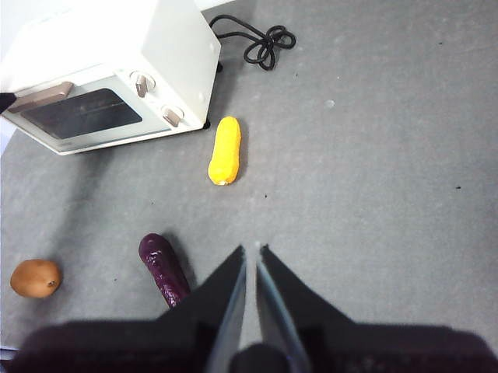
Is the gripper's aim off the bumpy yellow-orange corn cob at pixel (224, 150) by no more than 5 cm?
No.
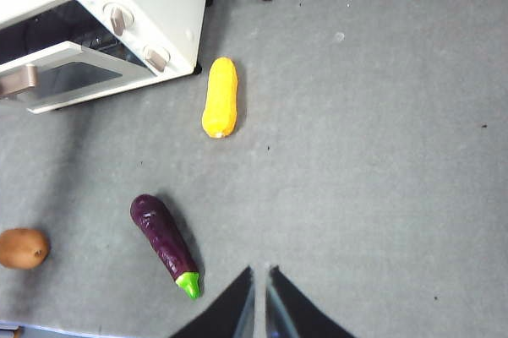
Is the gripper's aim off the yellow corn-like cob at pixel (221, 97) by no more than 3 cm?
No.
